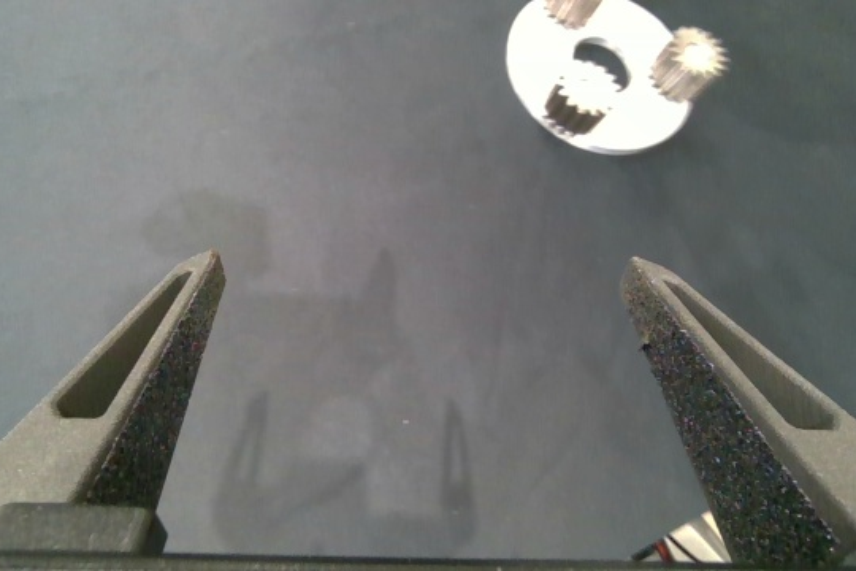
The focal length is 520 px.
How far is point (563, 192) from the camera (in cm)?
31.2
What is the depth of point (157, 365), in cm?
8.5
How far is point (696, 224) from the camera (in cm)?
32.1
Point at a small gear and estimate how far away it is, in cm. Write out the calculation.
Position in the image: (691, 62)
Endpoints: (668, 45), (709, 85)
Size in pixels = √((709 − 668)² + (85 − 45)²) = 57 px
Actual size ≈ 3.4 cm
Distance = focal length × actual size ÷ size in pixels = 520 × 3.4 ÷ 57 = 31.0 cm
